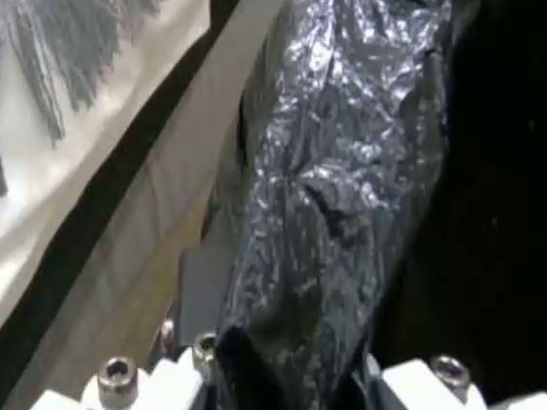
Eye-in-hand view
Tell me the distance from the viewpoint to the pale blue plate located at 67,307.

I don't see a pale blue plate.

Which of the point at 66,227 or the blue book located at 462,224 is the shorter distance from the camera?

I can't see the blue book here.

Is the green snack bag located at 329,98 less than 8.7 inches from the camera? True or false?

I don't see any green snack bag in this image.

